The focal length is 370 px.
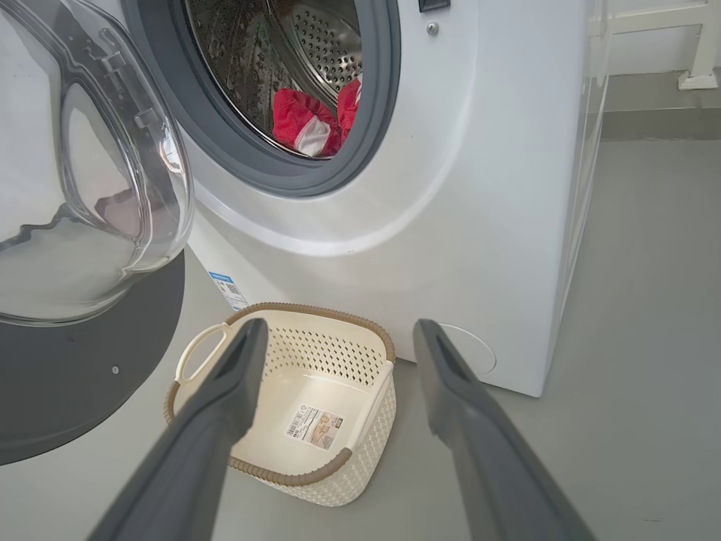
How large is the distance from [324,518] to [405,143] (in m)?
0.433

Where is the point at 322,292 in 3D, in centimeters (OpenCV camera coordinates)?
(-5.6, 3.4, 53.8)

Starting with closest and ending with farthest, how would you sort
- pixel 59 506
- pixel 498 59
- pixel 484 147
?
pixel 498 59 < pixel 484 147 < pixel 59 506

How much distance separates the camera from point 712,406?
0.432 m

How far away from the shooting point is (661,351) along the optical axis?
1.627ft

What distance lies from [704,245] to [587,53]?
551 mm

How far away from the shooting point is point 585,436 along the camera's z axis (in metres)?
0.442

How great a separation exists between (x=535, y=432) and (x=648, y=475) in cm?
11.0

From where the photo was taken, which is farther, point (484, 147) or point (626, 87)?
point (626, 87)

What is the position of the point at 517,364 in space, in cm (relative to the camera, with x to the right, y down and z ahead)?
(18.3, 11.1, 44.8)

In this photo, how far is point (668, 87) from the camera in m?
0.817

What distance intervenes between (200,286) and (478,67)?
0.794m

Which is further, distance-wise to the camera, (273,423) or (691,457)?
(273,423)

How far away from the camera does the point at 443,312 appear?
17.48 inches

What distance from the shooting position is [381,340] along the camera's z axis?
1.517ft

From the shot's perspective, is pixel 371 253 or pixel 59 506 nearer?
pixel 371 253

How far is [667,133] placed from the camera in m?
0.791

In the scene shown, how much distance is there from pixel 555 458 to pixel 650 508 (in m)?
0.090

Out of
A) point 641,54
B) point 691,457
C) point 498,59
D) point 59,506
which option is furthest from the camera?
point 641,54

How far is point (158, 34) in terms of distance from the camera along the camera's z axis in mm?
400

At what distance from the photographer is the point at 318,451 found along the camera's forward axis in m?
0.493

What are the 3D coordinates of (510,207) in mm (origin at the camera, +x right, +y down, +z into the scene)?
(123, -51, 315)

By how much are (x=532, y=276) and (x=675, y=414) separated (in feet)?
0.882
